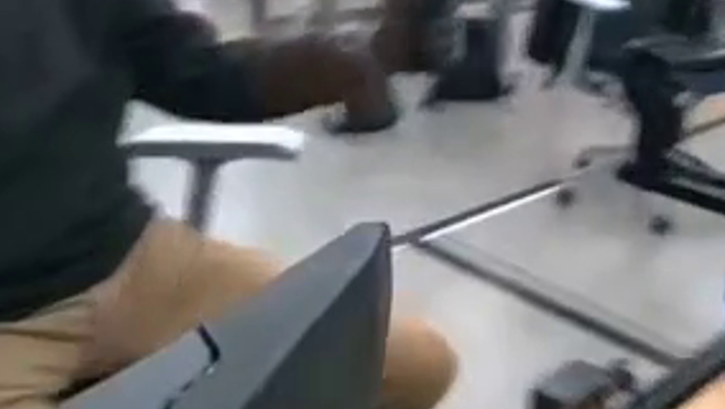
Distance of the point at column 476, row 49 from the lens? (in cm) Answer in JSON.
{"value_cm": 431.6}

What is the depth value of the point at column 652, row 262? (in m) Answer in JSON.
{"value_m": 2.629}

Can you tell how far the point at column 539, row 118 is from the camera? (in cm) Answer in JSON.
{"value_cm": 411.1}

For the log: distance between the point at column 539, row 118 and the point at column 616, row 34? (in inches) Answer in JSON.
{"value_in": 50.7}

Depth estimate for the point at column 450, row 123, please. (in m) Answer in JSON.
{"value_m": 4.102}

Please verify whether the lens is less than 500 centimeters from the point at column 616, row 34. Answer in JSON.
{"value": true}

